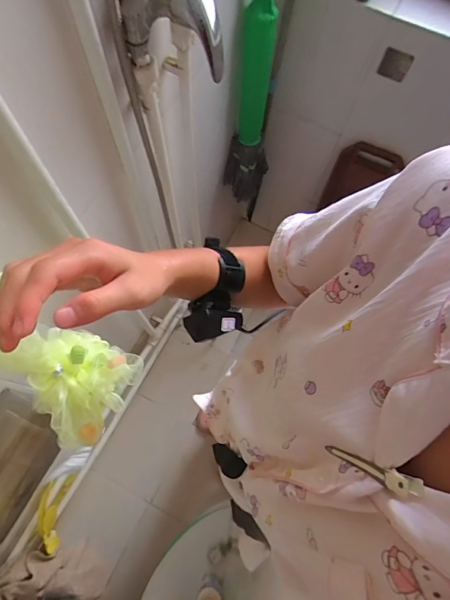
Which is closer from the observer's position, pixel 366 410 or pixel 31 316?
pixel 31 316

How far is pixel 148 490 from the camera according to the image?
1345 mm

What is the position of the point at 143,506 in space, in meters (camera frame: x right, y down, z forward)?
(-0.297, 0.752, 1.323)

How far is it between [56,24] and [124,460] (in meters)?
1.31

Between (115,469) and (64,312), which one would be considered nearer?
(64,312)

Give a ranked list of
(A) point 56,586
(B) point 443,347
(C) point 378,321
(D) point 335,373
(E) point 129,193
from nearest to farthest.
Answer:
(B) point 443,347
(C) point 378,321
(D) point 335,373
(E) point 129,193
(A) point 56,586

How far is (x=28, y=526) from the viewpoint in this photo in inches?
39.49

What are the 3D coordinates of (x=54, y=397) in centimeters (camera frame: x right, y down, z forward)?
(-20.4, 11.8, 43.6)

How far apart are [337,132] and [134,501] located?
1523 mm

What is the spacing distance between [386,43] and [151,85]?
0.76 metres

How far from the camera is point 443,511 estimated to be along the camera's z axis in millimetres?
189

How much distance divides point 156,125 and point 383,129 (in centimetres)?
95.1

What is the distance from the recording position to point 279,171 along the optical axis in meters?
1.56

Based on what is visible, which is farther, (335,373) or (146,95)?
(146,95)

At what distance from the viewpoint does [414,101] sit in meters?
1.09

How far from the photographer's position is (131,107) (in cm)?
52.0

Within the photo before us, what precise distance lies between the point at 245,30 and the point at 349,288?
867mm

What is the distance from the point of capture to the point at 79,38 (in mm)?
407

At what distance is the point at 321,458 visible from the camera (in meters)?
0.28

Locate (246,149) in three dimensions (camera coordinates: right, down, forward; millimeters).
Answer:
(66, -473, 1139)

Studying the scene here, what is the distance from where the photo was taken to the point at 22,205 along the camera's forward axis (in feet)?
1.45

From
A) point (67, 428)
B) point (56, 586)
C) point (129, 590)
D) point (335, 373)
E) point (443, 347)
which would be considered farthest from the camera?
point (129, 590)

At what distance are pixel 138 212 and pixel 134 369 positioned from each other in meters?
0.37
